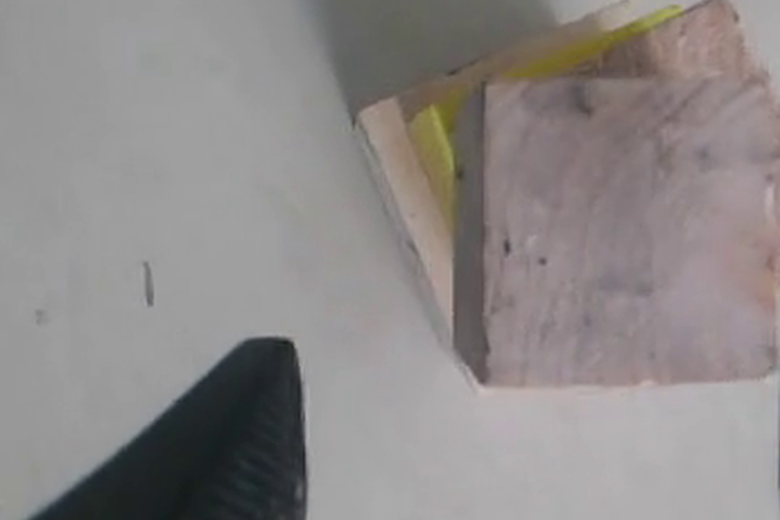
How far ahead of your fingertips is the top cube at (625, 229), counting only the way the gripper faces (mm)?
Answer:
29
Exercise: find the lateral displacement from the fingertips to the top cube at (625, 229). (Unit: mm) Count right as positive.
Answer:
11
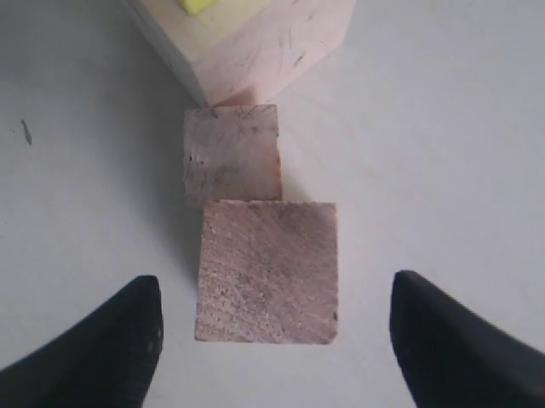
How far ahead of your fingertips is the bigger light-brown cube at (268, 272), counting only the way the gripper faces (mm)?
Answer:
25
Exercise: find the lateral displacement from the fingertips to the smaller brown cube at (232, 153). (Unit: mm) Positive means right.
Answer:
-16
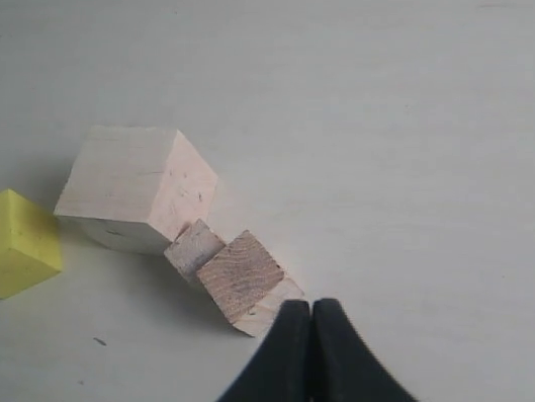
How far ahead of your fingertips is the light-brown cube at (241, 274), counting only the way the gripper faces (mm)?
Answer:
202
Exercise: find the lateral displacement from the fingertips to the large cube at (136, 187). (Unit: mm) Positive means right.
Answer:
-121
